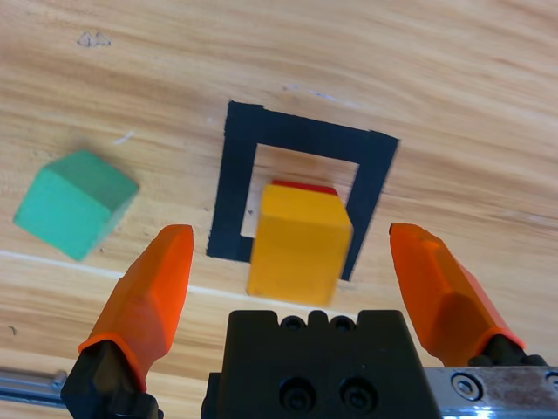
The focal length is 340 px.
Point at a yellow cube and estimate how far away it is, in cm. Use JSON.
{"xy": [305, 227], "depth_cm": 13.9}
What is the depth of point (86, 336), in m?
0.264
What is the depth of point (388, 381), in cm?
6.6
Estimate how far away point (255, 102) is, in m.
0.195
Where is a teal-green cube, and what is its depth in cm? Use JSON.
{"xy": [78, 196], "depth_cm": 17.5}
